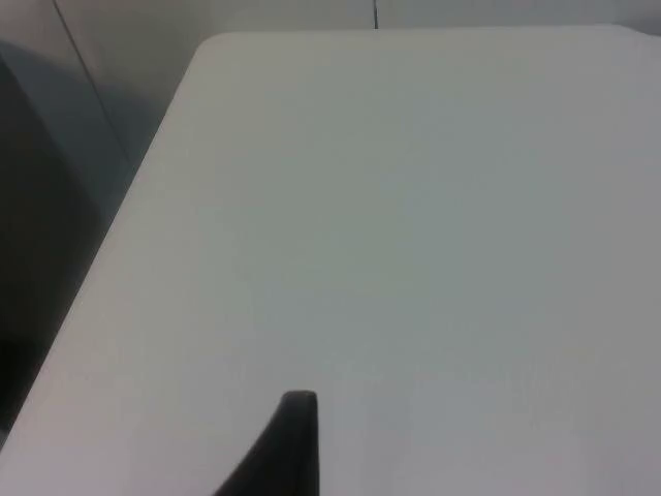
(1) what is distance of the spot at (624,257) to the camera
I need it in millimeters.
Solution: 490
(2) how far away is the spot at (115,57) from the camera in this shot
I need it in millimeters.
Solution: 795
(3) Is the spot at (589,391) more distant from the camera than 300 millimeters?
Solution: yes
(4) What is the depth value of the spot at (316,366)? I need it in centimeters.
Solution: 44.1
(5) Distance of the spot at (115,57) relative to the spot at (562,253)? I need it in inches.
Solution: 23.4
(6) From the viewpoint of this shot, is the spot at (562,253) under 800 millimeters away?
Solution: yes
